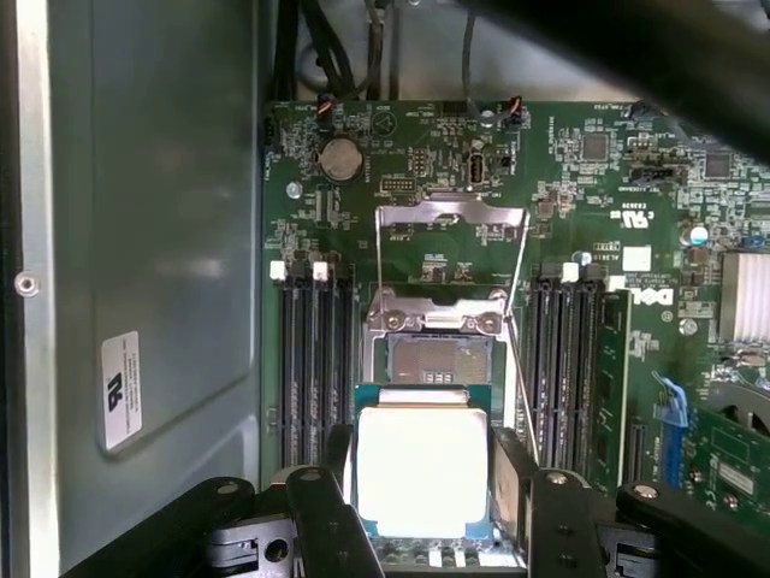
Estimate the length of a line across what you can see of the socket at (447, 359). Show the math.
True size: about 5.1 cm
Edge pixels: (388, 358), (491, 360)
Apparent size = sqrt((491 - 388)^2 + (360 - 358)^2) = 103 px
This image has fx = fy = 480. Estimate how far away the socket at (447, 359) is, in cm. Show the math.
Distance from the camera = focal length * true size / apparent size = 480 * 5.1 / 103 = 23.8 cm
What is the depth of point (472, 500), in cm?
15.2
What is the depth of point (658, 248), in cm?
23.0
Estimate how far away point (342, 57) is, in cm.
24.6
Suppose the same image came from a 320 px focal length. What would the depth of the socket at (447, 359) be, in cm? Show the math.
Distance from the camera = focal length * true size / apparent size = 320 * 5.1 / 103 = 15.8 cm
